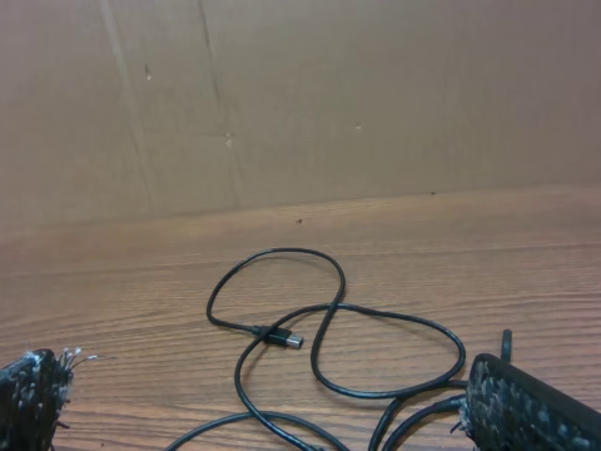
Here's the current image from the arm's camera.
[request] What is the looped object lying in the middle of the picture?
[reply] A black cable
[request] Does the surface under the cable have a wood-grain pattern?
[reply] Yes, it has a brown wood-grain pattern.
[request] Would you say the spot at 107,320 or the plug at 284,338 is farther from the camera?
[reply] the spot at 107,320
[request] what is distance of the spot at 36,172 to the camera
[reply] 0.652 m
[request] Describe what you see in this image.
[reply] A black cable with a metal-tipped connector lies in loose loops on a brown wood-grain surface. Behind it is a plain tan panel with a few small marks. Two dark, frayed-looking gripper fingers show at the lower left and lower right edges.
